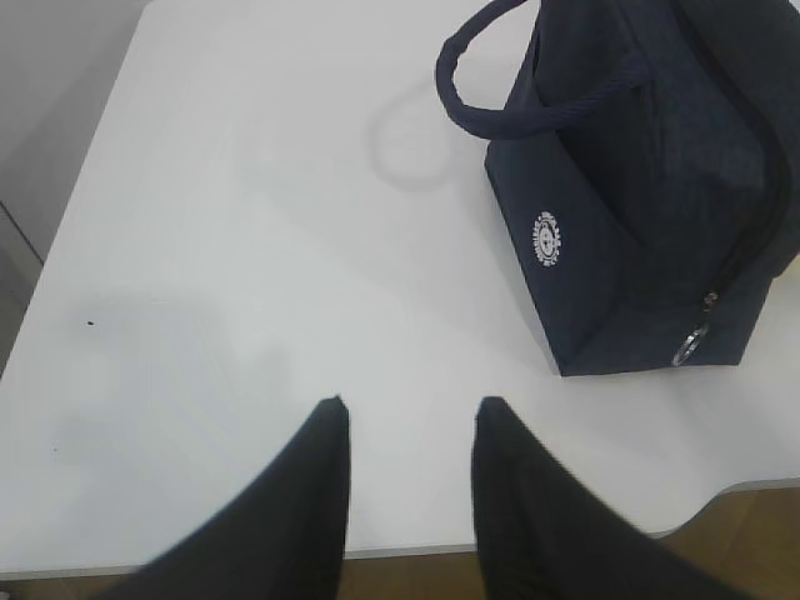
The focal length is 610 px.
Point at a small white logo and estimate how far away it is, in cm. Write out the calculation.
Pixel: (545, 230)
Edge pixels: (546, 211), (546, 266)
Apparent span = 266 - 211 = 55 px
Physical span: about 3.3 cm
Distance = focal length * physical span / apparent span = 610 * 3.3 / 55 = 36.6 cm
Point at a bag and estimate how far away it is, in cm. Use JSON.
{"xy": [643, 159], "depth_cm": 27.3}
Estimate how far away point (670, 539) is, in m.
0.327
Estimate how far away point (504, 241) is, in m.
0.451
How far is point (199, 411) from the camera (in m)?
0.371
